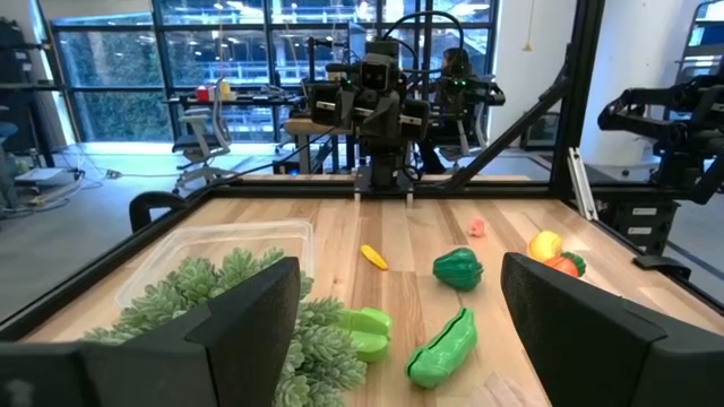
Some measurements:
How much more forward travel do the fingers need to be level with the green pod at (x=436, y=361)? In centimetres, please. About 13.9 cm.
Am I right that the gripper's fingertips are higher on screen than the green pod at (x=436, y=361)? Yes.
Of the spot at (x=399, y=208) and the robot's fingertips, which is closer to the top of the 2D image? The spot at (x=399, y=208).
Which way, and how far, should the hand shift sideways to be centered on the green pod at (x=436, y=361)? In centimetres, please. Right 4.6 cm.
